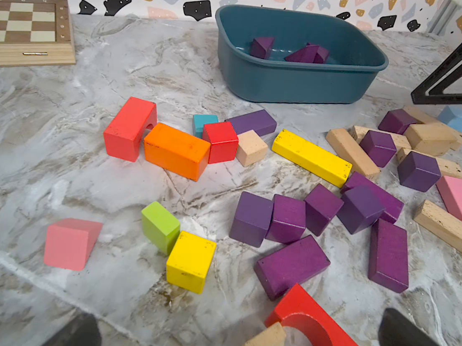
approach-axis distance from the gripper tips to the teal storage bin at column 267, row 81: 31 cm
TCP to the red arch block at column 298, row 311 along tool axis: 6 cm
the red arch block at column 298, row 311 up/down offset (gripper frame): 8 cm down
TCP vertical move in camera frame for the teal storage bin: Up
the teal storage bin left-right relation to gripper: Right
